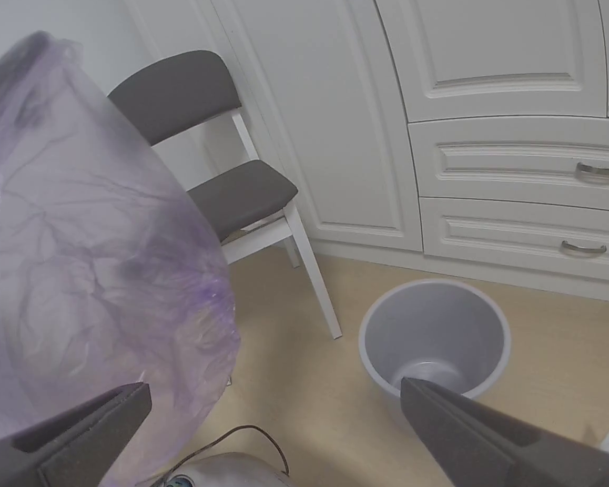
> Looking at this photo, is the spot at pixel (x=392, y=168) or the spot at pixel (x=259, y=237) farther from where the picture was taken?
The spot at pixel (x=392, y=168).
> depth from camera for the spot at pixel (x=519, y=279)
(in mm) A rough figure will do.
~622mm.
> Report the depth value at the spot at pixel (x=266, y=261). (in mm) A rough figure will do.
~1115mm.
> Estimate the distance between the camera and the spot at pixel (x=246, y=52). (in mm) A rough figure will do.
~628mm.
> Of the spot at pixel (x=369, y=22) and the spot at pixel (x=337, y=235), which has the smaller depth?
The spot at pixel (x=369, y=22).
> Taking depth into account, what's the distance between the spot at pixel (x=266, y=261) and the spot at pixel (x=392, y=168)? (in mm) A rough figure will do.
~649mm.
